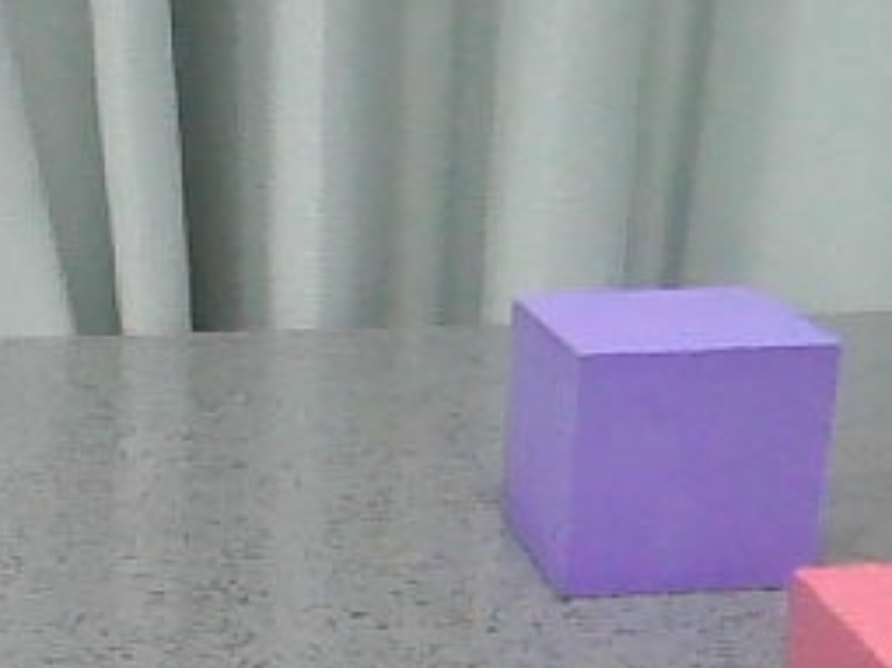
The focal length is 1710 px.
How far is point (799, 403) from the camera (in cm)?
38.9
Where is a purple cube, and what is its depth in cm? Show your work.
Position in the image: (666, 410)
Endpoints: (508, 440), (827, 440)
Apparent span = 827 - 508 = 319 px
Actual span ≈ 7.8 cm
Distance from the camera = focal length * actual span / apparent span = 1710 * 7.8 / 319 = 41.8 cm
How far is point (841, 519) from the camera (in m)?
0.448
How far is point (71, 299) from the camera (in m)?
0.655
